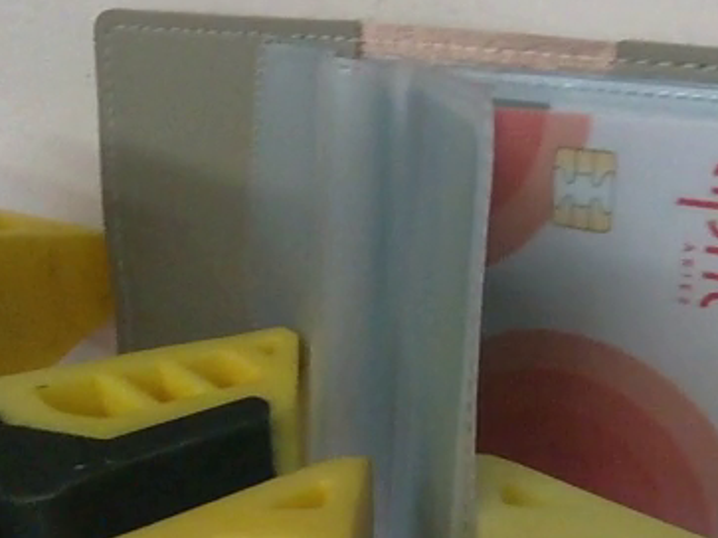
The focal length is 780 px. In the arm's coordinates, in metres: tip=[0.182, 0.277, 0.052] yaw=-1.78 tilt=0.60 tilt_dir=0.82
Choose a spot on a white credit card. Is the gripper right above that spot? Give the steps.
White credit card: pixel (645, 317)
Where the gripper would land: (503, 416)
Gap right in the picture ≈ 0.021 m
Gap up in the picture ≈ 0.019 m
Picture right, in the arm's axes = (cos(yaw), sin(yaw)) = (cos(-1.78), sin(-1.78)) = (-0.208, -0.978)
Picture up, in the arm's axes = (-sin(yaw), cos(yaw)) = (0.978, -0.208)
Move = gap right × picture right + gap up × picture up = 0.021 × (-0.208, -0.978) + 0.019 × (0.978, -0.208) = (0.014, -0.024) m
Goal = tip + move = (0.182, 0.277) + (0.014, -0.024) = (0.196, 0.253) m
Distance to move = √(0.014² + (-0.024)²) = 0.028 m
Lined up (within 0.02 m)? 0.028 ≥ 0.02, so no
